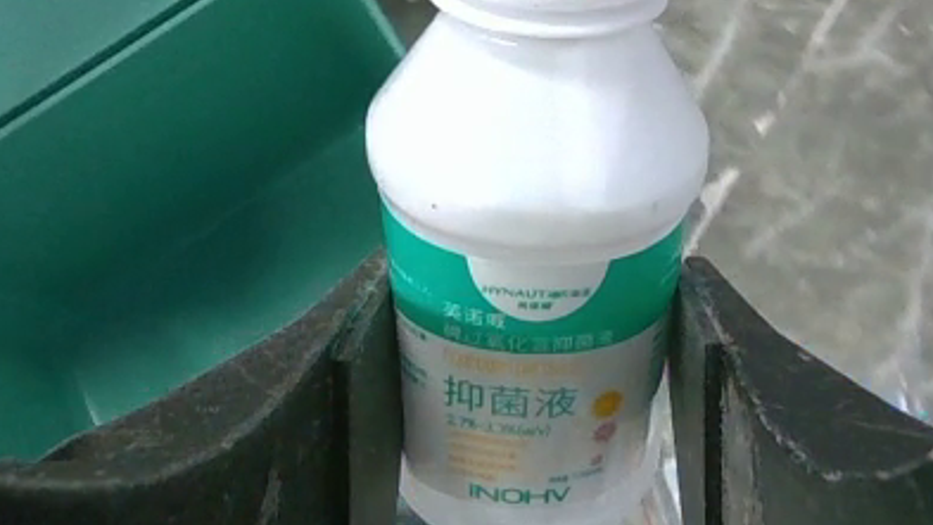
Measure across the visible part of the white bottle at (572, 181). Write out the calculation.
Actual size ≈ 4.0 cm
Edges: (378, 181), (701, 181)
Size in pixels = 701 − 378 = 323 px
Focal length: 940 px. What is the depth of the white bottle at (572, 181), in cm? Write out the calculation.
Distance from the camera = focal length × actual size / size in pixels = 940 × 4.0 / 323 = 11.6 cm
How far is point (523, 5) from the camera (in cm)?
10.2
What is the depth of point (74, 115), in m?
0.33
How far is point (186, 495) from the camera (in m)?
0.06
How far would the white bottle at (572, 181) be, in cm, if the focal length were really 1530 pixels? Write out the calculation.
Distance from the camera = focal length × actual size / size in pixels = 1530 × 4.0 / 323 = 18.9 cm
